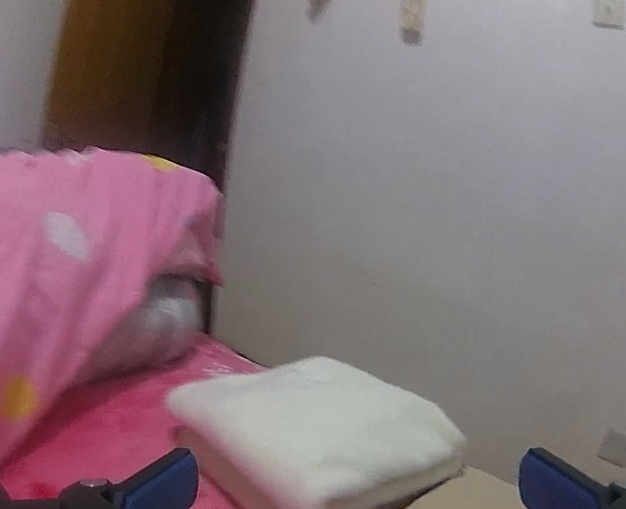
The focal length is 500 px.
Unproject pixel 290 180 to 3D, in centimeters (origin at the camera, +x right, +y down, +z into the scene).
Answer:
(-8.5, -27.2, 180.7)

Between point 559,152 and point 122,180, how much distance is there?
1001mm

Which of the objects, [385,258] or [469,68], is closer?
[469,68]

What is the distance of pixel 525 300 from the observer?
1.196 meters

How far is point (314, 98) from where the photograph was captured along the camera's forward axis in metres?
1.724

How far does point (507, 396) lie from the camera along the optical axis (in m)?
1.222

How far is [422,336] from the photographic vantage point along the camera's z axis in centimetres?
141.2

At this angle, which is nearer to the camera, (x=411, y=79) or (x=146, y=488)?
(x=146, y=488)

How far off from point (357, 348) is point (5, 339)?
4.067 feet

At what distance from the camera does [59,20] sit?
6.891 feet

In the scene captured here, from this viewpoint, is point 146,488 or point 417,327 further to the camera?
point 417,327

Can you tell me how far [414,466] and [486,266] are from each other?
3.067 feet

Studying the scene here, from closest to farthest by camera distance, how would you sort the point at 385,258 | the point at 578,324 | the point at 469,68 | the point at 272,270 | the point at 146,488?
the point at 146,488
the point at 578,324
the point at 469,68
the point at 385,258
the point at 272,270

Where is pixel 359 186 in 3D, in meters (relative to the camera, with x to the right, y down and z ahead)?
(0.147, -0.218, 1.581)

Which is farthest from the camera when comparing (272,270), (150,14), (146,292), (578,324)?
(150,14)

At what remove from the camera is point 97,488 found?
89mm

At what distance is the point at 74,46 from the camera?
1932 millimetres

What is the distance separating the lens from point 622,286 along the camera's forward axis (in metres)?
1.024

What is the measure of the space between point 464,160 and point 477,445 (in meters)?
0.802

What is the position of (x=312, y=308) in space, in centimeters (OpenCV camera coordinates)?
(-0.4, 18.5, 172.3)

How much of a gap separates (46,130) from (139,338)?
1.679 meters

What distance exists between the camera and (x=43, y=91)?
2.133m

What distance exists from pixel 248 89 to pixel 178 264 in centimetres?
138.1
